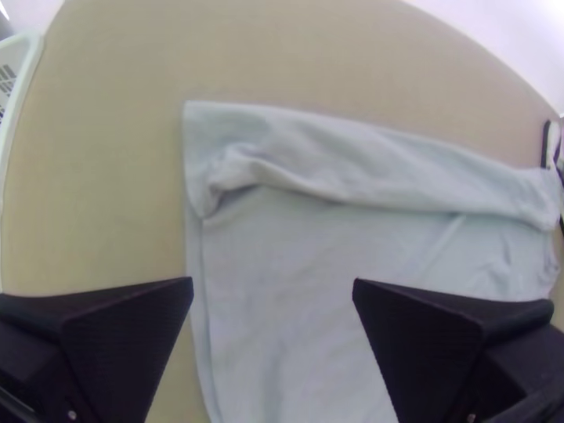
- Point (467, 247): how much farther than the t-shirt at (306, 258)?
- approximately 4.6 cm
- Identify whichever of point (475, 68) and point (382, 127) lies farther from the camera.
- point (475, 68)
- How far apart are the t-shirt at (306, 258) and point (382, 127) in real space, point to point?
- approximately 15.8 cm
- What depth does the camera see point (474, 205) at?
- approximately 27.9 cm
- Work out whether point (157, 216) or point (126, 352) is the more distant one.
- point (157, 216)
- Tell me the distance between the camera and point (463, 59).
- approximately 32.3 cm
- For the log: distance between point (474, 205) and point (475, 68)?
- approximately 26.4 cm
